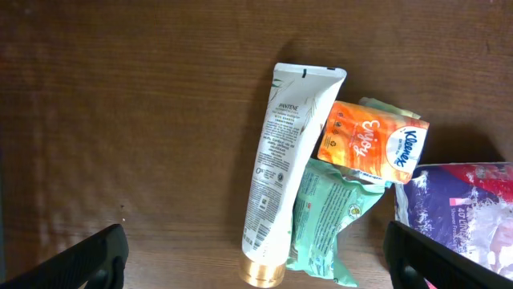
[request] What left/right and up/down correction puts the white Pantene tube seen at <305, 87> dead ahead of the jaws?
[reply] 4.3 centimeters to the right / 1.7 centimeters up
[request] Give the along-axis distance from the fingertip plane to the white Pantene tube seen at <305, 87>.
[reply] 16.0 centimeters
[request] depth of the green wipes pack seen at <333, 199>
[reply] 23.0 centimeters
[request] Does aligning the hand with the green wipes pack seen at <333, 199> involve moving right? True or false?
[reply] true
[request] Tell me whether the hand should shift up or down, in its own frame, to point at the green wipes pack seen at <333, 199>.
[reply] down
